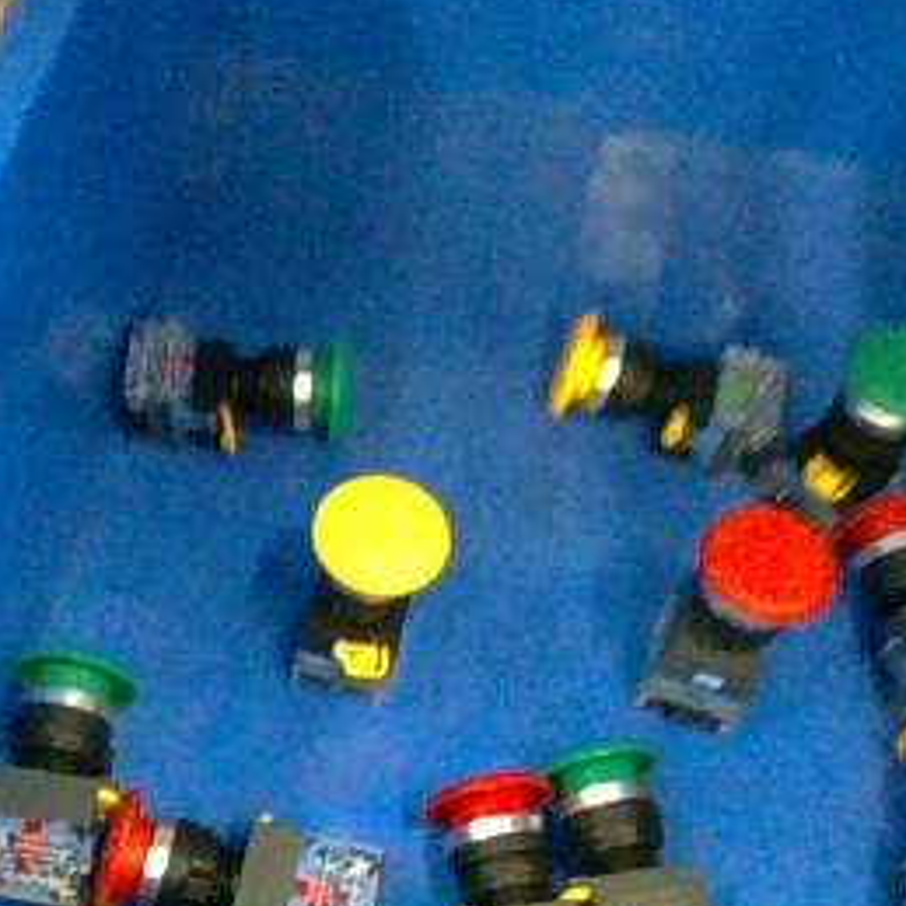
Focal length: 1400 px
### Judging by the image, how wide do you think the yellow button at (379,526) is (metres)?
approximately 0.039 metres

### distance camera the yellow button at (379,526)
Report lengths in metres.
approximately 0.402 metres

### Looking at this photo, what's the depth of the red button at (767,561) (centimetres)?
approximately 39.6 centimetres

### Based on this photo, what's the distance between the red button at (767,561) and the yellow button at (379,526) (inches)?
approximately 4.3 inches

